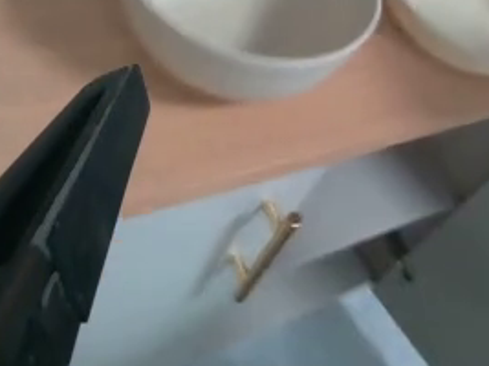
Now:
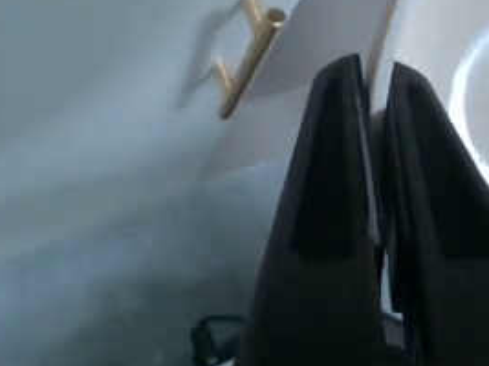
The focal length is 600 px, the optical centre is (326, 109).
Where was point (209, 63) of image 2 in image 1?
[226, 254]
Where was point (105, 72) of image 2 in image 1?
[148, 276]
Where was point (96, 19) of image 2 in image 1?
[157, 238]
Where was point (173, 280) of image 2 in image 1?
out of view
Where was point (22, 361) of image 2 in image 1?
out of view
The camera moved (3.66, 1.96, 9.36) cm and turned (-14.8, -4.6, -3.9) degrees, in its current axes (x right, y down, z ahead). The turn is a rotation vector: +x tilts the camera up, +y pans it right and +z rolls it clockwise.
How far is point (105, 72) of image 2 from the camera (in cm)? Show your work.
Same point in image 1: (148, 276)
Lens distortion: small
With the camera's turn undone = (148, 276) rotated by (14.8, 4.6, 3.9) degrees = (199, 105)
Shift in x = 199 - 105 = 94 px
Pixels from centre = 199 - 326 = -127 px
Depth = (focal length · move right - pixels from centre · move ahead) / shift = (600 · 3.66 - (-127) · 9.36) / 94 = (2196 - (-1188.72)) / 94 = 3384.72 / 94 = 36.0 cm
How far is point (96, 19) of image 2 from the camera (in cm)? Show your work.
Same point in image 1: (157, 238)
Lens distortion: small
With the camera's turn undone = (157, 238) rotated by (14.8, 4.6, 3.9) degrees = (208, 70)
Shift in x = 208 - 96 = 112 px
Pixels from centre = 208 - 326 = -118 px
Depth = (focal length · move right - pixels from centre · move ahead) / shift = (600 · 3.66 - (-118) · 9.36) / 112 = (2196 - (-1104.48)) / 112 = 3300.48 / 112 = 29.5 cm
